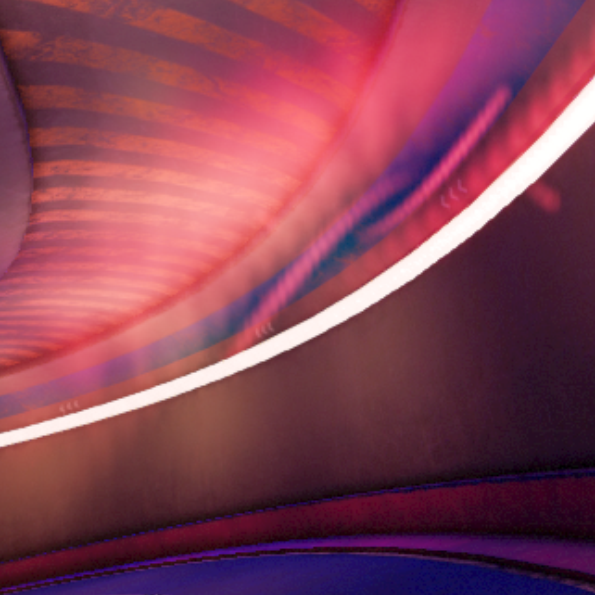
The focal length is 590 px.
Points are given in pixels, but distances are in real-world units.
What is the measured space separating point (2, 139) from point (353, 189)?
9.66 meters

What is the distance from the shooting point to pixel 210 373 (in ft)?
109

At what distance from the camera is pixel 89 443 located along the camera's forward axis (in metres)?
38.4

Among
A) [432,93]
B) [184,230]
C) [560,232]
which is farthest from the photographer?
[184,230]

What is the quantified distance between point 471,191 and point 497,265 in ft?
6.96

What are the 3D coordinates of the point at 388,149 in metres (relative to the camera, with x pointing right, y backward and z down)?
(2.67, -16.48, -4.31)

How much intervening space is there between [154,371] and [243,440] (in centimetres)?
754

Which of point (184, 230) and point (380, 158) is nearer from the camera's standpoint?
point (380, 158)

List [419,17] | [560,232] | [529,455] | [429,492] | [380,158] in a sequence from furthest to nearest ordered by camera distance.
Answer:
1. [429,492]
2. [380,158]
3. [529,455]
4. [560,232]
5. [419,17]

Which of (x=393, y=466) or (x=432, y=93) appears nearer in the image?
(x=432, y=93)

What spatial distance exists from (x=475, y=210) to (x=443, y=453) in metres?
7.70

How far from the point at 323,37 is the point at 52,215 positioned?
11500 millimetres

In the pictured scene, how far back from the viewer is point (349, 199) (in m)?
19.5

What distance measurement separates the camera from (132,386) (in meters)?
36.4

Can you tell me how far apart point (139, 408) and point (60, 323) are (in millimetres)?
6784

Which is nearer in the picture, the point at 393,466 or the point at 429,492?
the point at 429,492

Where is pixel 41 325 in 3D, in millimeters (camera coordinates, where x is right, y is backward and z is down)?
(-12602, -32932, 1072)

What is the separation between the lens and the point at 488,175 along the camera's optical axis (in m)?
14.5

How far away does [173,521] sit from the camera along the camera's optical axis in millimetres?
33716

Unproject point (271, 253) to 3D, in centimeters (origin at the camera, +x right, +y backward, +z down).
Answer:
(-88, -2416, -191)

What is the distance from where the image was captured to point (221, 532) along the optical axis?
30.3 metres

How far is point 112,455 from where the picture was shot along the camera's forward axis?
3723 centimetres

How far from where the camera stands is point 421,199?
1748cm
